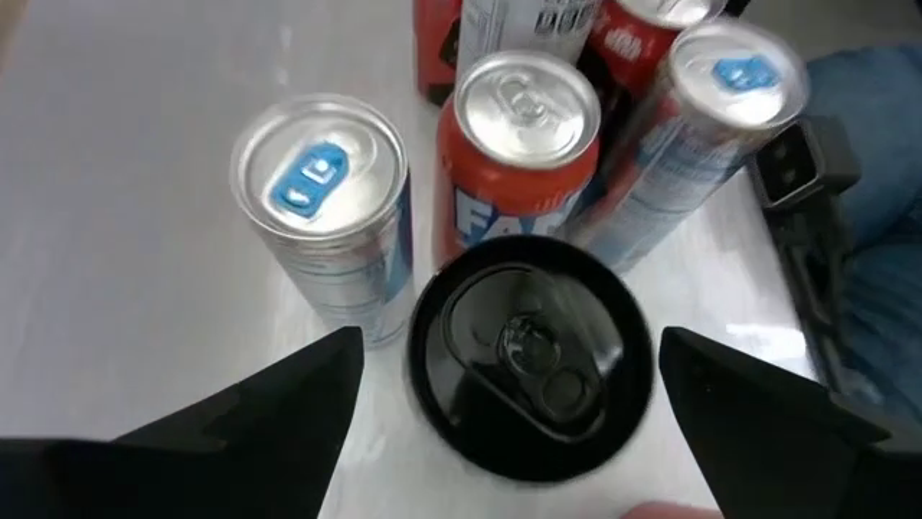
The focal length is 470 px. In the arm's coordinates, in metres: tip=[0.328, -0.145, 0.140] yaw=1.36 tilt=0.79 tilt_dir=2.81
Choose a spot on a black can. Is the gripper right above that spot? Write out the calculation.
Black can: at (526, 353)
Spot straight below the gripper: (508, 345)
Gap right in the image ≈ 0.003 m
Gap up in the image ≈ -0.003 m
Image right, in the arm's axes = (cos(yaw), sin(yaw)) = (cos(1.36), sin(1.36)) = (0.209, 0.978)
Image up, in the arm's axes = (-sin(yaw), cos(yaw)) = (-0.978, 0.209)
Move = gap right × image right + gap up × image up = 0.003 × (0.209, 0.978) + (-0.003) × (-0.978, 0.209) = (0.004, 0.002) m
Goal = tip + move = (0.328, -0.145) + (0.004, 0.002) = (0.332, -0.143) m
Length of the move = √(0.004² + 0.002²) = 0.004 m
Lined up (within 0.02 m)? 0.004 < 0.02, so yes
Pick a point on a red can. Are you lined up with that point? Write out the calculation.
Red can: at (520, 137)
Spot straight below the gripper: (508, 345)
Gap right in the image ≈ 0.012 m
Gap up in the image ≈ 0.081 m
Image right, in the arm's axes = (cos(yaw), sin(yaw)) = (cos(1.36), sin(1.36)) = (0.209, 0.978)
Image up, in the arm's axes = (-sin(yaw), cos(yaw)) = (-0.978, 0.209)
Move = gap right × image right + gap up × image up = 0.012 × (0.209, 0.978) + 0.081 × (-0.978, 0.209) = (-0.077, 0.029) m
Goal = tip + move = (0.328, -0.145) + (-0.077, 0.029) = (0.251, -0.116) m
Length of the move = √((-0.077)² + 0.029²) = 0.082 m
Lined up (within 0.02 m)? 0.082 ≥ 0.02, so no
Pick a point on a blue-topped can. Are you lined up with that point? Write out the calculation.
Blue-topped can: at (320, 216)
Spot straight below the gripper: (508, 345)
Gap right in the image ≈ -0.051 m
Gap up in the image ≈ 0.040 m
Image right, in the arm's axes = (cos(yaw), sin(yaw)) = (cos(1.36), sin(1.36)) = (0.209, 0.978)
Image up, in the arm's axes = (-sin(yaw), cos(yaw)) = (-0.978, 0.209)
Move = gap right × image right + gap up × image up = -0.051 × (0.209, 0.978) + 0.040 × (-0.978, 0.209) = (-0.050, -0.042) m
Goal = tip + move = (0.328, -0.145) + (-0.050, -0.042) = (0.278, -0.187) m
Length of the move = √((-0.050)² + (-0.042)²) = 0.065 m
Lined up (within 0.02 m)? 0.065 ≥ 0.02, so no
